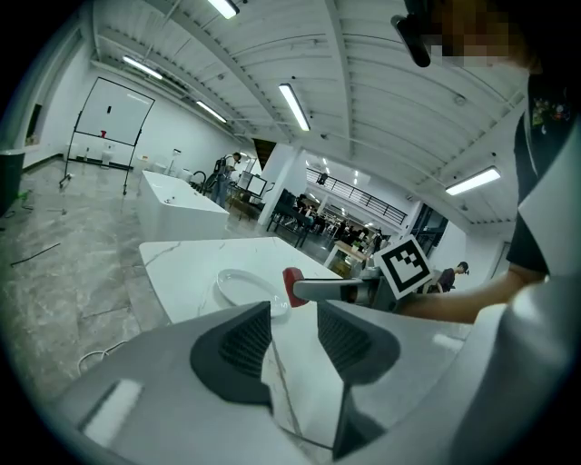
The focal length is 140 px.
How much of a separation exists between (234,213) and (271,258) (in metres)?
3.74

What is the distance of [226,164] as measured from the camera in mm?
3064

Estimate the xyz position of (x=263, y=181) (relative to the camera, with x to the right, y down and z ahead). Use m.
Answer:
(-0.735, -1.351, 3.425)

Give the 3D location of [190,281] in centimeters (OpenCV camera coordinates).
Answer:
(-21.4, 10.4, 24.1)

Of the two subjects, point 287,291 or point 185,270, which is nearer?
point 287,291

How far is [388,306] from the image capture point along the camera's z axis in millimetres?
134

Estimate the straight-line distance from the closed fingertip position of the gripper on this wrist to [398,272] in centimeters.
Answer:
12.7

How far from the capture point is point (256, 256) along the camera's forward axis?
512 millimetres

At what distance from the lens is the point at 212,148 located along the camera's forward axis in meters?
4.37

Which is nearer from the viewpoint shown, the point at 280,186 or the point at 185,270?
the point at 185,270

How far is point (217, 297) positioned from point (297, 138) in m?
4.72

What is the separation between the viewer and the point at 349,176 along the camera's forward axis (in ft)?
15.53

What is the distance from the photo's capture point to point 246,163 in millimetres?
4999

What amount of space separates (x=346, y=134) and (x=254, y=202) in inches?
134.99

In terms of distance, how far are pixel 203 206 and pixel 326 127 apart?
3.02 m

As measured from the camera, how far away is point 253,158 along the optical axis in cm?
498.8

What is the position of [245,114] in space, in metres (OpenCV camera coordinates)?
(-1.474, -3.768, 3.454)

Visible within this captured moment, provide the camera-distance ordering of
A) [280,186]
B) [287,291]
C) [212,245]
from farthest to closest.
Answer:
1. [280,186]
2. [212,245]
3. [287,291]

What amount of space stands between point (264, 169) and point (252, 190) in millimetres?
1382

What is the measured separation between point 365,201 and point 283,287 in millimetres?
5668

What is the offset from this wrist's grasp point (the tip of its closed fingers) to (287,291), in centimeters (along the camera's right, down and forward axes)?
(-1.5, 3.6, 9.0)

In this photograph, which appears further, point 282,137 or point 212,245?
point 282,137

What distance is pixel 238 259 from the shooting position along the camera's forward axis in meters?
0.43

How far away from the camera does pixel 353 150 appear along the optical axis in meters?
2.94

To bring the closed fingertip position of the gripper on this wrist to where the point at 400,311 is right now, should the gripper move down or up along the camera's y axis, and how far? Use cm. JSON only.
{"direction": "down", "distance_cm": 4.9}

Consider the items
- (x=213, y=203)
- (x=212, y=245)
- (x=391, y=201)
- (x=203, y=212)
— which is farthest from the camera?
(x=391, y=201)

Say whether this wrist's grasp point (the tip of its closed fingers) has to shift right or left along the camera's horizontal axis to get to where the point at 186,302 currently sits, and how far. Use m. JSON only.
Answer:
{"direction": "left", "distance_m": 0.196}
